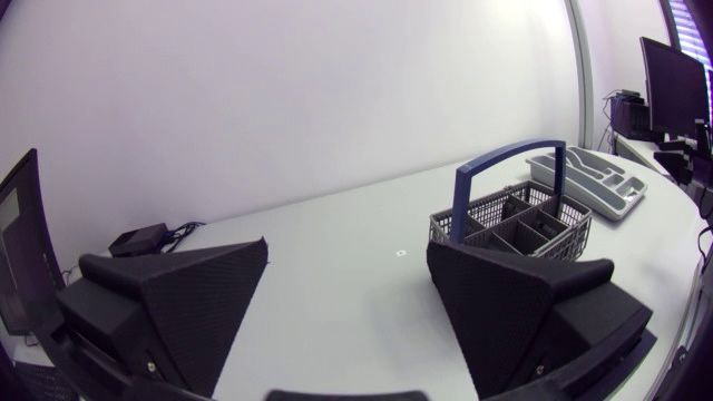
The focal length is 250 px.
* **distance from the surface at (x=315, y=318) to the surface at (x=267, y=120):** 22.1in
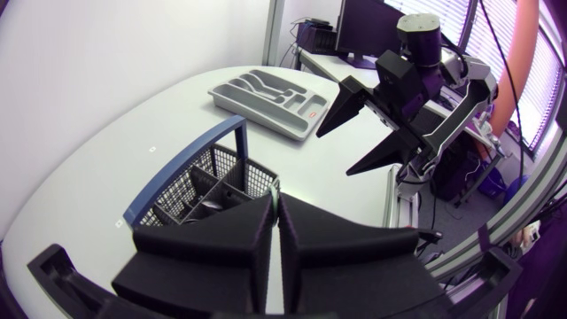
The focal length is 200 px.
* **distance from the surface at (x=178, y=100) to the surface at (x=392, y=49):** 60.7in
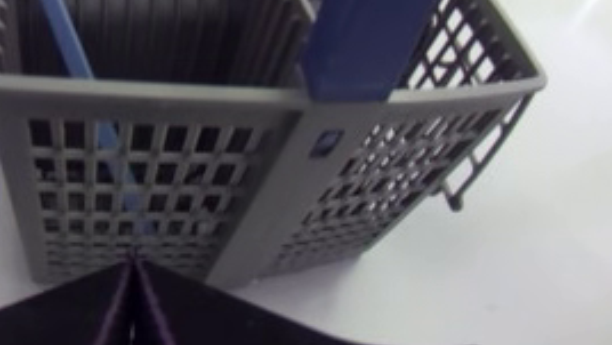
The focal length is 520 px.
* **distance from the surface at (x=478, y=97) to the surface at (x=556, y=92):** 11.1in
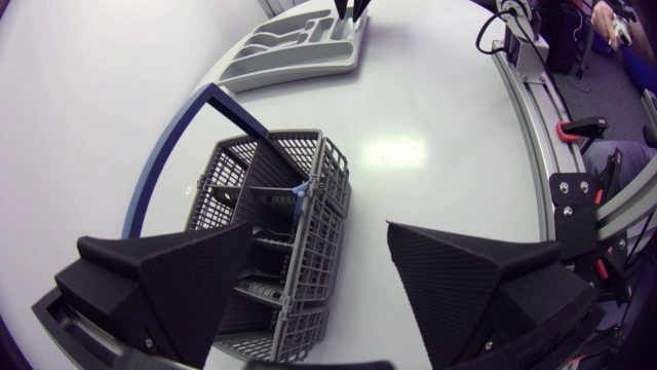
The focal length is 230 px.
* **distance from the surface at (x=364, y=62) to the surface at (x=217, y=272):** 17.9in
